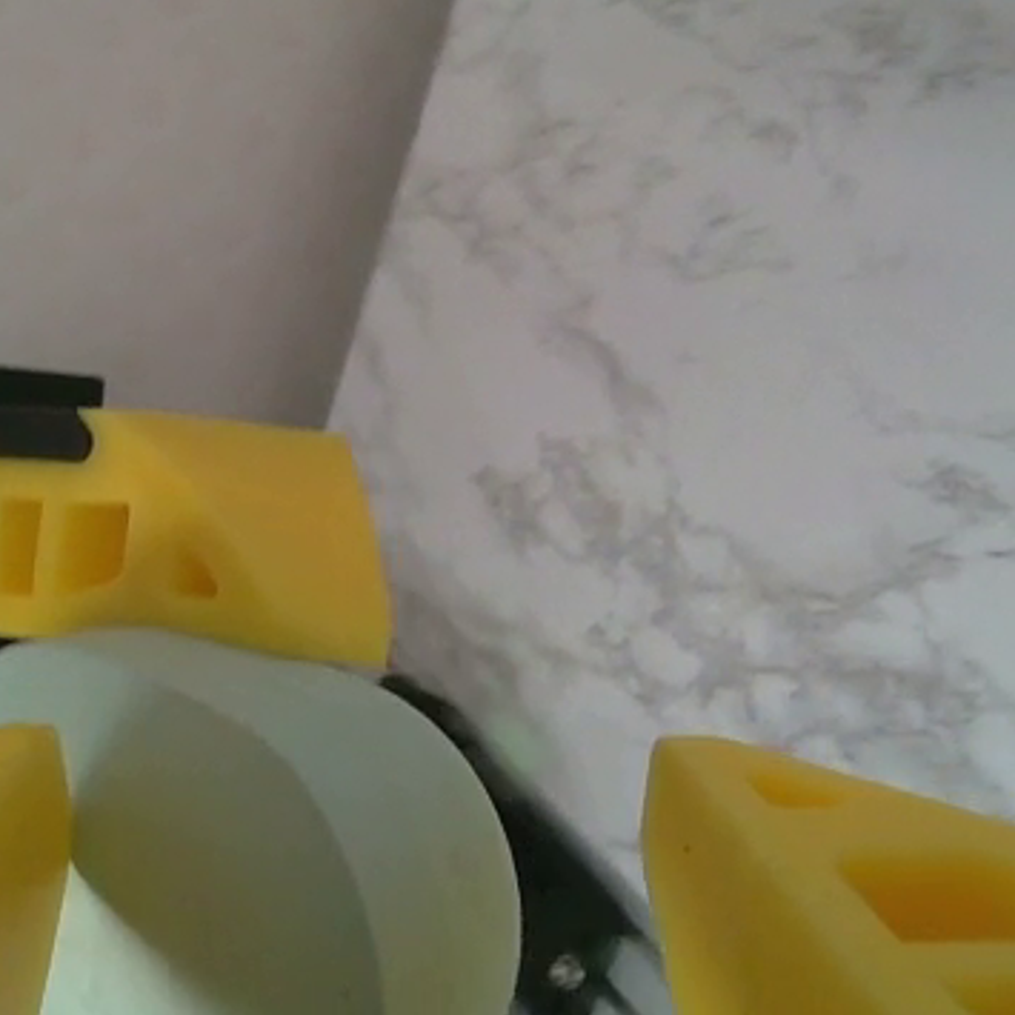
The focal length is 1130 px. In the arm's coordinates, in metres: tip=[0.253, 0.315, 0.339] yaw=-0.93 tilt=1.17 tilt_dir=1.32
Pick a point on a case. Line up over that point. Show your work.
Case: at (267, 827)
Spot straight below the gripper: (356, 777)
Offset right in the picture ≈ 0.004 m
Offset up in the picture ≈ -0.004 m
Picture right, in the arm's axes = (cos(yaw), sin(yaw)) = (cos(-0.93), sin(-0.93)) = (0.598, -0.802)
Picture up, in the arm's axes = (-sin(yaw), cos(yaw)) = (0.802, 0.598)
Move = offset right · picture right + offset up · picture up = 0.004 · (0.598, -0.802) + (-0.004) · (0.802, 0.598) = (-0.001, -0.006) m
New position = tip + move = (0.253, 0.315) + (-0.001, -0.006) = (0.252, 0.309) m
Distance to move = √((-0.001)² + (-0.006)²) = 0.006 m
Lined up before moving (within 0.02 m)? 0.006 < 0.02, so yes
